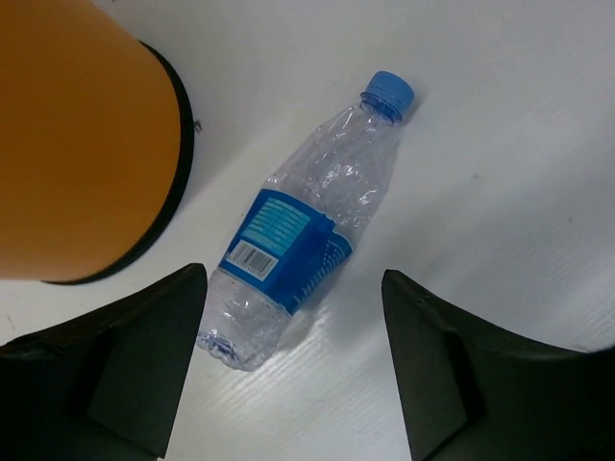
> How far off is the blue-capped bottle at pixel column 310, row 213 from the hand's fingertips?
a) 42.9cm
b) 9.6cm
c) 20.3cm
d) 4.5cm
b
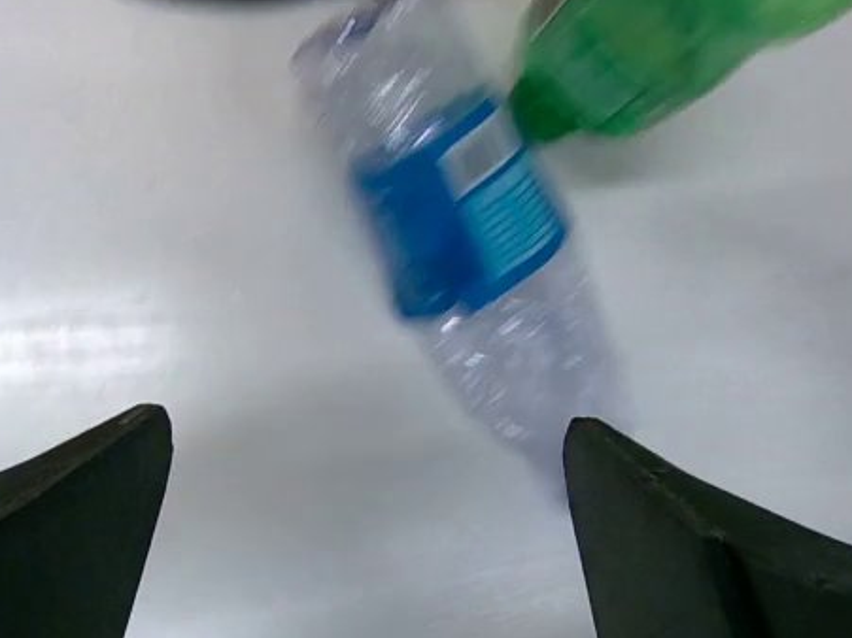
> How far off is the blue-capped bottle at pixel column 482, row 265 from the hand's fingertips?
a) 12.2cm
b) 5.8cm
a
